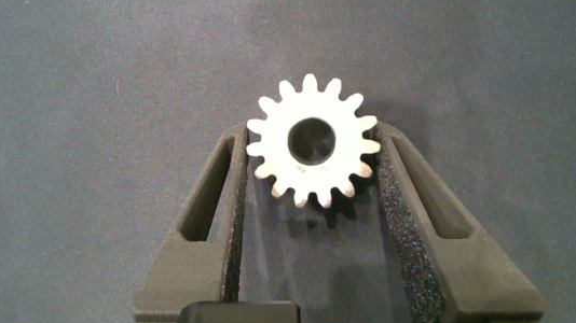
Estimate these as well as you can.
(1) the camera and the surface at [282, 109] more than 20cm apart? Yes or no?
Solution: no
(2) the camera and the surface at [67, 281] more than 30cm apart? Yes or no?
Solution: no
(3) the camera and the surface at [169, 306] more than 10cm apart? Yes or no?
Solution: no
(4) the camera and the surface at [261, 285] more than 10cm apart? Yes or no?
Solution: yes
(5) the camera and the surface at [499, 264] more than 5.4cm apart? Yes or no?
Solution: yes
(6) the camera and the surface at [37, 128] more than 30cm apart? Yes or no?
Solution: no
